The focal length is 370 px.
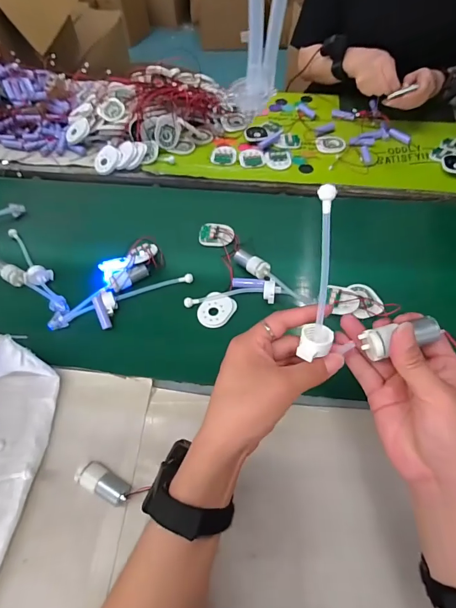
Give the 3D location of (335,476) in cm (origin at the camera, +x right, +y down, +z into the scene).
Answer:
(12.0, 19.3, 41.3)

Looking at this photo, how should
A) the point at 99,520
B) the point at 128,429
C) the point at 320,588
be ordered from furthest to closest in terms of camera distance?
1. the point at 128,429
2. the point at 99,520
3. the point at 320,588

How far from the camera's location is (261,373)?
0.967 ft

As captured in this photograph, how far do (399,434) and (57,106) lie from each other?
91.2 cm

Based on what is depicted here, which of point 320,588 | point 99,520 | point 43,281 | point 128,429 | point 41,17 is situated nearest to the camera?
point 320,588

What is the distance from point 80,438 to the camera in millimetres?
447

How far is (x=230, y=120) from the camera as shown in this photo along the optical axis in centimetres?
81.0

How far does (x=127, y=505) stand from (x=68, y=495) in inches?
2.81

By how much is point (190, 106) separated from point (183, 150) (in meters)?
0.10

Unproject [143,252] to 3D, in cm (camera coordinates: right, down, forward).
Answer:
(-13.5, -8.2, 59.1)

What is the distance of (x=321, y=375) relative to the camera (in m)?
0.31

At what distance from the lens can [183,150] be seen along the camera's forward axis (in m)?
0.77

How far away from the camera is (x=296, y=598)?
35.8 cm

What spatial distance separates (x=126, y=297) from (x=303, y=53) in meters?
0.84

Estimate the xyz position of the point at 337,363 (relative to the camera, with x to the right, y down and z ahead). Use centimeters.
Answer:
(9.4, 5.1, 31.8)

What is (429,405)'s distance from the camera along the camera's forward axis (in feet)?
0.92

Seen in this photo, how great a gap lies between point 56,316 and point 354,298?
0.43 metres

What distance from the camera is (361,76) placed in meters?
0.77

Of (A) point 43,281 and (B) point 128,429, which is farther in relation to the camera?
(A) point 43,281

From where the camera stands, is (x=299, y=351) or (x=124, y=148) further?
(x=124, y=148)

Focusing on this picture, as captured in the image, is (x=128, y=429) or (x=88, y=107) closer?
(x=128, y=429)

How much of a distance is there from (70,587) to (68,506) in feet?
0.24

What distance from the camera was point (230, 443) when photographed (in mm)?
283
